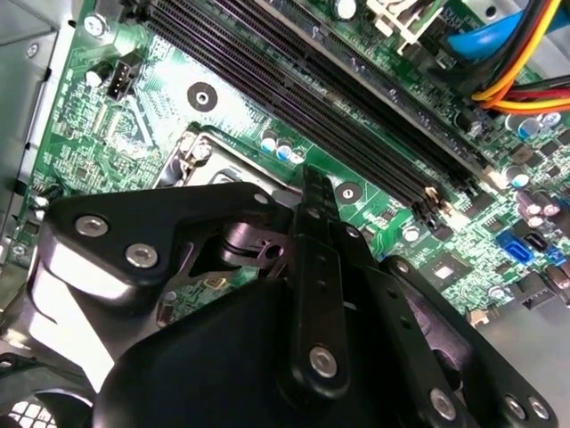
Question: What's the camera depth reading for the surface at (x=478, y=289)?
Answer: Along the camera's viewing axis, the surface at (x=478, y=289) is 19.1 centimetres out.

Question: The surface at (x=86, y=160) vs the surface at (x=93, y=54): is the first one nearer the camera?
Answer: no

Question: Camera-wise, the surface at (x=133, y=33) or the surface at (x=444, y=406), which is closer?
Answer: The nearer to the camera, of the surface at (x=133, y=33) and the surface at (x=444, y=406), is the surface at (x=444, y=406).

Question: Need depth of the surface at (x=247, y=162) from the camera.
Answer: In camera coordinates, the surface at (x=247, y=162) has a depth of 15.3 centimetres.

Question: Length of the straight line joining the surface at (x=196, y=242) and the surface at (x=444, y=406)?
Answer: The straight-line distance between the surface at (x=196, y=242) and the surface at (x=444, y=406) is 6.9 centimetres.

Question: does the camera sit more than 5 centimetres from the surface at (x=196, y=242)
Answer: yes

